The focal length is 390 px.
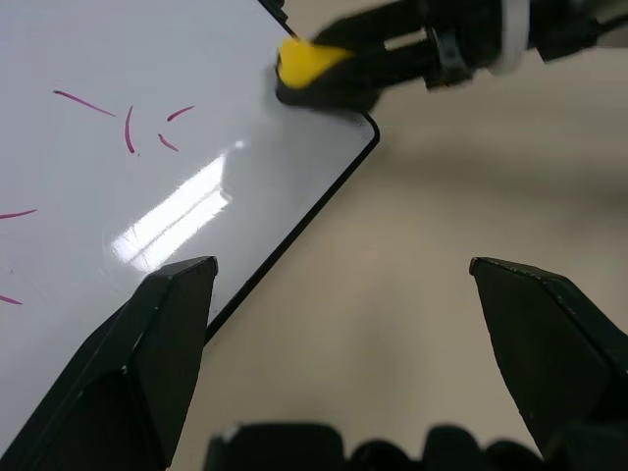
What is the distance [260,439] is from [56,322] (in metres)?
0.132

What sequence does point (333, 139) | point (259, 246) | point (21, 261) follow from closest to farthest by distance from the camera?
1. point (21, 261)
2. point (259, 246)
3. point (333, 139)

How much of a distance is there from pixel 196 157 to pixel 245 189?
0.030 metres

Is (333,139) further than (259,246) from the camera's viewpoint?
Yes

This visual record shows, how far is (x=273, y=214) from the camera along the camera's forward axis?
0.684 feet

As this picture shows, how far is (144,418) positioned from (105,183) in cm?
13.8

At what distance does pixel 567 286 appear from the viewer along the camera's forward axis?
0.074 meters

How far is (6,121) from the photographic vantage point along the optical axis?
160 mm

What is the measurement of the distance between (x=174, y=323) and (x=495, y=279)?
0.241 ft

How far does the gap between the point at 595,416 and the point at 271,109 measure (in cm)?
21.3

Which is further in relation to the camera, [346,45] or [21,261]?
[346,45]

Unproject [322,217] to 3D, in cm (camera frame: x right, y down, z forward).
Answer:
(0.5, -1.2, 23.4)

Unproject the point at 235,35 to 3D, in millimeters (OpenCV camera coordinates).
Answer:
(-49, -126, 238)

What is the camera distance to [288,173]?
0.223 metres

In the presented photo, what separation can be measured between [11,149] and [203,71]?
0.344ft

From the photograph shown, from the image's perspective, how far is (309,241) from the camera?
222 mm

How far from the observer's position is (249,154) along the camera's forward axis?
0.703ft

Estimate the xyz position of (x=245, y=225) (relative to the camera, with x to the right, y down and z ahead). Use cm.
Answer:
(-3.5, -0.7, 19.9)

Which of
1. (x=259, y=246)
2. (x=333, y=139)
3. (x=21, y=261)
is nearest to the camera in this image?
(x=21, y=261)

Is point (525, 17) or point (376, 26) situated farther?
point (376, 26)

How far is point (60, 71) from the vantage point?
178mm

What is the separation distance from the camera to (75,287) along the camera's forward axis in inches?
5.99

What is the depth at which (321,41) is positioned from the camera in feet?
0.751
